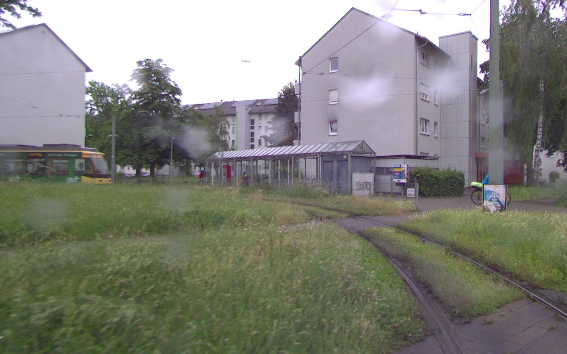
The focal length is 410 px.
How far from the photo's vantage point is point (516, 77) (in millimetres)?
22158

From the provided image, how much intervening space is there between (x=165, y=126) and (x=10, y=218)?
3692 centimetres

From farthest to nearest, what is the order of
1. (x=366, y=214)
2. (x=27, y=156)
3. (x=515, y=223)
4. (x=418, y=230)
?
(x=27, y=156)
(x=366, y=214)
(x=418, y=230)
(x=515, y=223)

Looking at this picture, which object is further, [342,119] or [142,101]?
[142,101]

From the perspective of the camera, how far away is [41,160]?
3128 centimetres

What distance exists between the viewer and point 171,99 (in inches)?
1695

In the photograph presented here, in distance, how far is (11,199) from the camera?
1586 centimetres

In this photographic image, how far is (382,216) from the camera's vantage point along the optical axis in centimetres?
1403

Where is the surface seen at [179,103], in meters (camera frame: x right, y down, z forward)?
(-11.35, -7.76, 45.86)

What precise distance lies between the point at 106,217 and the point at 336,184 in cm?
1226

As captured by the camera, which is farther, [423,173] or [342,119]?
[342,119]

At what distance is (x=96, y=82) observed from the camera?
70.0 metres

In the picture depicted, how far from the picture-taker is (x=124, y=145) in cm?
4088

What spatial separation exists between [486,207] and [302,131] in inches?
1023

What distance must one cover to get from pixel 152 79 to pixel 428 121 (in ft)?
91.1

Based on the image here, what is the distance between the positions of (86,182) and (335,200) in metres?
16.2

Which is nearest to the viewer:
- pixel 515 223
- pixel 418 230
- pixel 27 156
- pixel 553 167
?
pixel 515 223

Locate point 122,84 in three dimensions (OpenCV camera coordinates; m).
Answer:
(-16.12, -9.01, 42.34)

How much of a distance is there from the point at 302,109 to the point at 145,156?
625 inches

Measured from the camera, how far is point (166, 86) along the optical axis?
4230 centimetres

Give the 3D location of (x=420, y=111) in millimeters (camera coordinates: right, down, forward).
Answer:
(10652, -4852, 30979)

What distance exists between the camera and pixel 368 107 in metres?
32.7
